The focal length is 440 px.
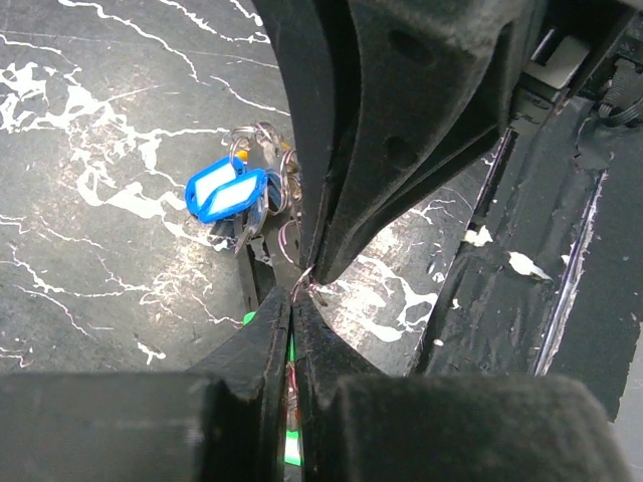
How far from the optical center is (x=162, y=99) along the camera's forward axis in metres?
0.255

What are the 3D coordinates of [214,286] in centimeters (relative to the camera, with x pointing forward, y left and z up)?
(23.9, 6.0, -2.5)

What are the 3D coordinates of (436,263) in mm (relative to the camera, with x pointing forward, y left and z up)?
(266, -69, -14)

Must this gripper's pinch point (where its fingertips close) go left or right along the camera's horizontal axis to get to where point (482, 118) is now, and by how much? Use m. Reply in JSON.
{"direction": "right", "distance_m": 0.054}

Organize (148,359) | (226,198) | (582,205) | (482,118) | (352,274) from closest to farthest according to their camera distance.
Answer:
(482,118)
(226,198)
(148,359)
(352,274)
(582,205)

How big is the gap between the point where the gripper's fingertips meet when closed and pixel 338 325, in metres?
0.104

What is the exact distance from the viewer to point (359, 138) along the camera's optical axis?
0.331 feet

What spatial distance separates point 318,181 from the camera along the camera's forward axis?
0.123 m

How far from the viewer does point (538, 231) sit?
28.5 cm

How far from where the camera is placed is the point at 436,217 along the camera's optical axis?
0.271 m

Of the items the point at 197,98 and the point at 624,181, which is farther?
the point at 624,181

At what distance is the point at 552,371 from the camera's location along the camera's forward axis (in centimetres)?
26.3

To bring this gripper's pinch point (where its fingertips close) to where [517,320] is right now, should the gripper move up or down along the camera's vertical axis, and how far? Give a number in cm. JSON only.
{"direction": "down", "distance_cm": 3.0}

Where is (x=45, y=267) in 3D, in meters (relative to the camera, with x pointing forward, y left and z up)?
(0.224, 0.148, -0.014)

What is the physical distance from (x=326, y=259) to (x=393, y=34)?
0.089m

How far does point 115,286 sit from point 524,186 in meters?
0.259

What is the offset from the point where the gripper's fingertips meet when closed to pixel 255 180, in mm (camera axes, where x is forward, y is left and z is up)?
(56, 20, 48)

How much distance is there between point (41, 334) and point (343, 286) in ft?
0.538

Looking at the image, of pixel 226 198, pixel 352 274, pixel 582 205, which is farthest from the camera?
pixel 582 205

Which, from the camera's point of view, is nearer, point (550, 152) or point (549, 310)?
point (549, 310)

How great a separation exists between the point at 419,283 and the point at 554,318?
8.8cm

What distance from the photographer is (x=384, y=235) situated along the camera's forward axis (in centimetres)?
26.3

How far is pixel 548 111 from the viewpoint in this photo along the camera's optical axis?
108 millimetres

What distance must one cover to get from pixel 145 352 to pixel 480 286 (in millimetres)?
199

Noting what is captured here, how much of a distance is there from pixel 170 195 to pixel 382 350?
0.492 feet

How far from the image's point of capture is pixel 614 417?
0.265 m

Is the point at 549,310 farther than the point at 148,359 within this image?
Yes
